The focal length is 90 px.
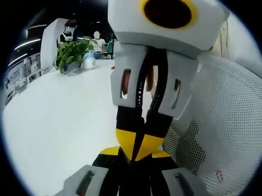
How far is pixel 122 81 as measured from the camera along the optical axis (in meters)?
0.082

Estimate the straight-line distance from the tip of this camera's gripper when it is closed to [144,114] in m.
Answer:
0.095

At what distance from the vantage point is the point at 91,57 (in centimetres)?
53.1

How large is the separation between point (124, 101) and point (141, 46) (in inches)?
2.25

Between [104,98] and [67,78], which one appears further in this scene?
[67,78]

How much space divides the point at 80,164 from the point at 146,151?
0.105 m

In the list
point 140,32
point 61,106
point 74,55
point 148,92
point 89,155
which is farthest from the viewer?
point 74,55

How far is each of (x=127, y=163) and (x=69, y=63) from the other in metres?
0.677

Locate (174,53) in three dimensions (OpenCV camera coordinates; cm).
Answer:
(3.6, -4.8, 6.3)

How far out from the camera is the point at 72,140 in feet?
0.391

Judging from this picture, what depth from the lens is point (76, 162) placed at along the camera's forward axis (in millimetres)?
87

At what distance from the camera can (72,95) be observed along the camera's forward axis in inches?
9.48

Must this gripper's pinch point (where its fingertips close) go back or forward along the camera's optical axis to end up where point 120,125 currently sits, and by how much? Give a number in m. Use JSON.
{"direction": "back", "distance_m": 0.034}

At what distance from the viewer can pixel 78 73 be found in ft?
1.513

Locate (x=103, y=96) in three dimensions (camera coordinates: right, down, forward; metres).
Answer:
(-0.100, -0.028, 0.261)

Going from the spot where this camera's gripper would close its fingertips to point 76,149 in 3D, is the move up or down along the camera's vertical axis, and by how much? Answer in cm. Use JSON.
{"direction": "down", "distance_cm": 2.6}

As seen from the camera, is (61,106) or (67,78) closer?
(61,106)

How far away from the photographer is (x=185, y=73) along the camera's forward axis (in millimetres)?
67

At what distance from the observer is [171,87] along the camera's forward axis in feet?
0.241

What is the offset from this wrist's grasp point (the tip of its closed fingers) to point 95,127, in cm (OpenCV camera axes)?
(-7.8, -0.5, 3.4)

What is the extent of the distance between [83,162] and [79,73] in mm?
560

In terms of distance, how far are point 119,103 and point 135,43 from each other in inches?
2.47

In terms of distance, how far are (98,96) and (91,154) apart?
0.619 ft

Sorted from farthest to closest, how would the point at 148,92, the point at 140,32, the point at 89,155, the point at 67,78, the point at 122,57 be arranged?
the point at 67,78, the point at 148,92, the point at 89,155, the point at 122,57, the point at 140,32

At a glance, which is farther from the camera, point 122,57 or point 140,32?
point 122,57

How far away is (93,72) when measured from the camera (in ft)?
1.594

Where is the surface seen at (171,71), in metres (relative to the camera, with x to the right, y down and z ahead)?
(0.033, -0.031, 0.069)
